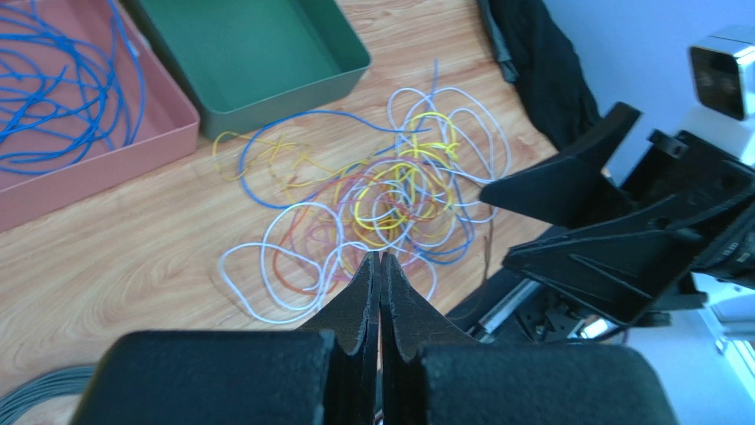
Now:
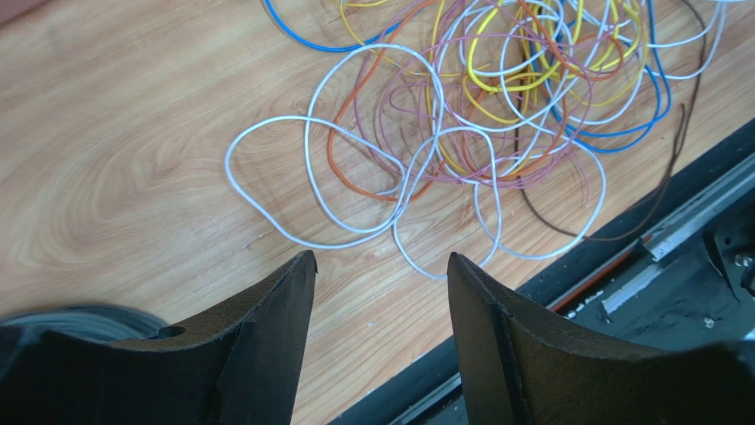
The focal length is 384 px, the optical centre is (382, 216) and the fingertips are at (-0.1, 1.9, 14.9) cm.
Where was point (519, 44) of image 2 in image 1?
[384, 204]
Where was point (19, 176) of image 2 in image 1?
[80, 278]
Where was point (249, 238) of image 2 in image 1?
[222, 317]
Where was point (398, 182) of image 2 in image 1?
[318, 280]
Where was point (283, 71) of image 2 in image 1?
[249, 219]
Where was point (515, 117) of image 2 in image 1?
[384, 243]
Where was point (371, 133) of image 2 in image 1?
[300, 252]
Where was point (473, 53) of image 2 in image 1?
[358, 209]
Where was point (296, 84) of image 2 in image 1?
[256, 225]
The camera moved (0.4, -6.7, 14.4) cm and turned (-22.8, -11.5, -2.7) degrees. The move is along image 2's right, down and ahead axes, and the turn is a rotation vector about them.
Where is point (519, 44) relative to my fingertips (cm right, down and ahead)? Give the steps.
In image 1: (384, 204)
Lens distortion: small
Corrected for the turn = (384, 204) rotated by (22.8, 11.5, 2.7) degrees = (472, 40)
Shift in x = 472 - 519 = -47 px
Pixels from centre = 472 - 382 = 90 px
Depth = (focal length * move right - pixels from centre * move ahead) / shift = (384 * 0.4 - 90 * 14.4) / (-47) = (153.6 - 1296) / (-47) = -1142.4 / (-47) = 24.3 cm
Right of the camera = (x - centre x) * depth / focal length = (519 - 382) * 24.3 / 384 = 8.7 cm
Down from the camera = (y - centre y) * depth / focal length = (44 - 216) * 24.3 / 384 = -10.9 cm
From the fingertips = (right, down, depth) - fingertips = (8.7, -10.9, 24.3) - (-0.1, 1.9, 14.9) = (8.8, -12.8, 9.4) cm
Would closing now pinch that exact spot? no
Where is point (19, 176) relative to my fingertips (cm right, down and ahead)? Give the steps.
In image 1: (80, 278)
Lens distortion: small
Corrected for the turn = (80, 278) rotated by (22.8, 11.5, 2.7) degrees = (186, 113)
Shift in x = 186 - 19 = 167 px
Pixels from centre = 186 - 382 = -196 px
Depth = (focal length * move right - pixels from centre * move ahead) / shift = (384 * 0.4 - (-196) * 14.4) / 167 = (153.6 - (-2822.4)) / 167 = 2976 / 167 = 17.8 cm
Right of the camera ~ -17.1 cm
Down from the camera ~ -1.9 cm
From the fingertips = (right, down, depth) - fingertips = (-17.1, -1.9, 17.8) - (-0.1, 1.9, 14.9) = (-17.0, -3.8, 2.9) cm
Would closing now pinch that exact spot? no
